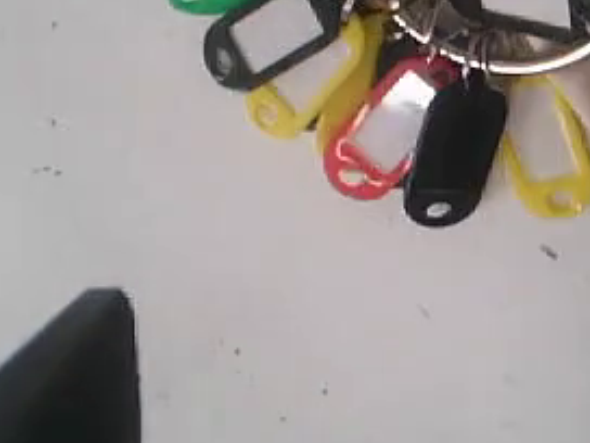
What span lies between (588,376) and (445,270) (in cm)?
5.1

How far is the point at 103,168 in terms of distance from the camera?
0.320 m

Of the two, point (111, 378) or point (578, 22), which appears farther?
point (578, 22)

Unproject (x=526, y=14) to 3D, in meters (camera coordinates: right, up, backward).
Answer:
(0.055, 0.049, -0.250)

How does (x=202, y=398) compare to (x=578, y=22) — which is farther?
(x=202, y=398)

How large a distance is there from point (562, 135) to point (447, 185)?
33 millimetres

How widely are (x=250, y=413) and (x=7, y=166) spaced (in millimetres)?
106

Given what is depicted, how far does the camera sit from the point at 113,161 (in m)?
0.318

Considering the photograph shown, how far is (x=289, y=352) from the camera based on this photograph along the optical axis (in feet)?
1.083

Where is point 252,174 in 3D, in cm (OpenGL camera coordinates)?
(-1.2, 1.3, -30.9)

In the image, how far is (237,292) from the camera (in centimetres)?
32.6

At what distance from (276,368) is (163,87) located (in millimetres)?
92

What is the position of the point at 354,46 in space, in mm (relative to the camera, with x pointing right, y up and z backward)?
(15, 45, -275)

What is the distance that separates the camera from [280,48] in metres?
0.280

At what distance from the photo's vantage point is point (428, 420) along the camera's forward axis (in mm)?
327

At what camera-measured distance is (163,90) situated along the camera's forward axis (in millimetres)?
305

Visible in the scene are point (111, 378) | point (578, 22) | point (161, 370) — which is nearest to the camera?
point (111, 378)

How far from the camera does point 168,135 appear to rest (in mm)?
310

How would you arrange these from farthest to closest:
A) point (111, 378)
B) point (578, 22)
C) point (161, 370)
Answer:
point (161, 370)
point (578, 22)
point (111, 378)

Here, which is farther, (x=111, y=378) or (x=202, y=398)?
(x=202, y=398)

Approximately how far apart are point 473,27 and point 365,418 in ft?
0.425

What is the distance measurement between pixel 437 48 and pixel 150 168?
96mm

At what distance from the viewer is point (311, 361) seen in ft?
1.081
